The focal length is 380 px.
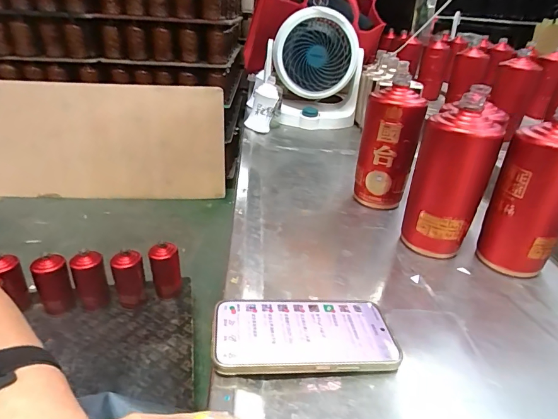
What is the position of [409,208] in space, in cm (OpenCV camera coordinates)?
(17.3, -0.1, 49.5)

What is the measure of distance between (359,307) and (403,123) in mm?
277

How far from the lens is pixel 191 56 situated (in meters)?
1.683

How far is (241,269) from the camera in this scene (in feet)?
1.357

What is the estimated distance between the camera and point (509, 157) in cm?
41.4

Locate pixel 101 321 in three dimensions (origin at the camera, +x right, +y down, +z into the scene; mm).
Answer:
(-494, 312, 1068)

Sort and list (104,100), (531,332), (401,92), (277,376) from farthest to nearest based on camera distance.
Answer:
(104,100)
(401,92)
(531,332)
(277,376)

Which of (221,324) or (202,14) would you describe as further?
(202,14)

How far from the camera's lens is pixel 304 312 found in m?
0.348

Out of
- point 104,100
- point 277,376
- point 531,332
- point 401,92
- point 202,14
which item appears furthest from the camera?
point 104,100

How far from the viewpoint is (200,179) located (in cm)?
192.1

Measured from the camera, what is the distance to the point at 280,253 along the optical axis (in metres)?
0.454

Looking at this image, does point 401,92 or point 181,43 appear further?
point 181,43

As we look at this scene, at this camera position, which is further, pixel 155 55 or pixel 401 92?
pixel 155 55

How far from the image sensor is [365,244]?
1.605 feet

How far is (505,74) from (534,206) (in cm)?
56.2

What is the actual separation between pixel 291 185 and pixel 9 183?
179.9 cm

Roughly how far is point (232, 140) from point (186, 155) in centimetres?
43.2

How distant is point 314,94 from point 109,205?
1323 mm

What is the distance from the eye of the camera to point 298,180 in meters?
0.646

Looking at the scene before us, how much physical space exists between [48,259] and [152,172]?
3.180ft

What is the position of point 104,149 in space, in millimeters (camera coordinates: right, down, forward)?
(-866, -297, 1885)

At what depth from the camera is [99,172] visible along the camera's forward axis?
1923mm
